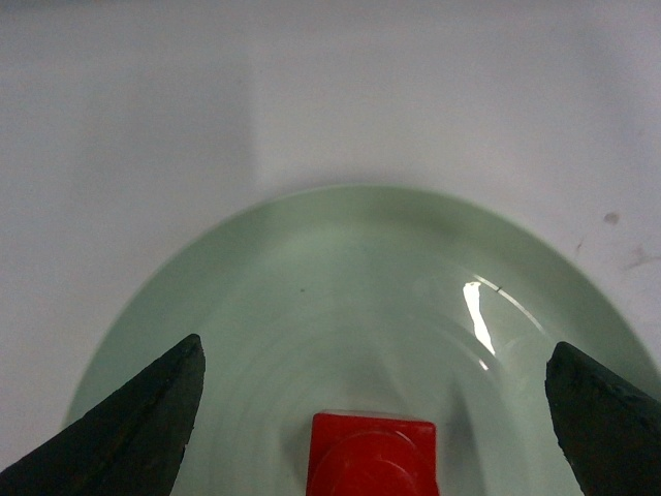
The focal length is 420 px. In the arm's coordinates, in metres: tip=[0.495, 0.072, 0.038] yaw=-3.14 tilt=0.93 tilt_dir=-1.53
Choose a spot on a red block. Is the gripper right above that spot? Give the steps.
Red block: at (371, 458)
Going straight down, the gripper lands at: (372, 371)
Gap right in the picture ≈ -0.001 m
Gap up in the picture ≈ -0.025 m
Picture right, in the arm's axes = (cos(yaw), sin(yaw)) = (cos(-3.14), sin(-3.14)) = (-1.000, -0.002)
Picture up, in the arm's axes = (-sin(yaw), cos(yaw)) = (0.002, -1.000)
Move = gap right × picture right + gap up × picture up = -0.001 × (-1.000, -0.002) + (-0.025) × (0.002, -1.000) = (0.001, 0.025) m
Goal = tip + move = (0.495, 0.072) + (0.001, 0.025) = (0.496, 0.097) m
Distance to move = √(0.001² + 0.025²) = 0.025 m
Lined up (within 0.02 m)? 0.025 ≥ 0.02, so no
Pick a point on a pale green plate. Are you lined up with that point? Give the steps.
Pale green plate: at (341, 268)
Going straight down, the gripper lands at: (372, 371)
Gap right in the picture ≈ -0.011 m
Gap up in the picture ≈ 0.036 m
Picture right, in the arm's axes = (cos(yaw), sin(yaw)) = (cos(-3.14), sin(-3.14)) = (-1.000, -0.002)
Picture up, in the arm's axes = (-sin(yaw), cos(yaw)) = (0.002, -1.000)
Move = gap right × picture right + gap up × picture up = -0.011 × (-1.000, -0.002) + 0.036 × (0.002, -1.000) = (0.011, -0.036) m
Goal = tip + move = (0.495, 0.072) + (0.011, -0.036) = (0.506, 0.036) m
Distance to move = √(0.011² + (-0.036)²) = 0.038 m
Lined up (within 0.02 m)? 0.038 ≥ 0.02, so no
